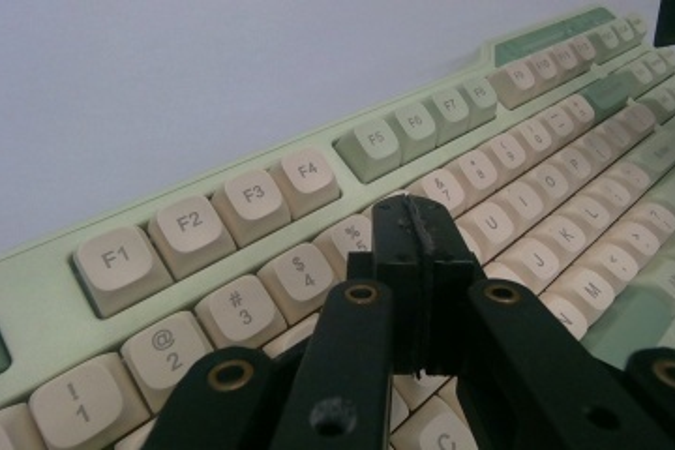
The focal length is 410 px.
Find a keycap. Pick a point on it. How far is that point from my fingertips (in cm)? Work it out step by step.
Where the fingertips would meet: pixel (400, 232), depth ≈ 11.2 cm
Keycap: pixel (122, 269), depth ≈ 9.8 cm
Ahead = object depth - fingertip depth = 9.8 - 11.2 = -1.4 cm
Right of the fingertips ≈ -6.8 cm
Down from the fingertips ≈ 0.9 cm
Straight-line distance = sqrt(ahead^2 + right^2 + down^2) = sqrt((-1.4)^2 + (-6.8)^2 + 0.9^2) = 7.0 cm
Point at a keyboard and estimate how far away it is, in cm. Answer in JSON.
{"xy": [585, 162], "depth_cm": 17.0}
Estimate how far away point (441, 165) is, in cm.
15.4
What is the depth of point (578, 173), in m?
0.166
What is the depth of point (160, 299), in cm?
10.4
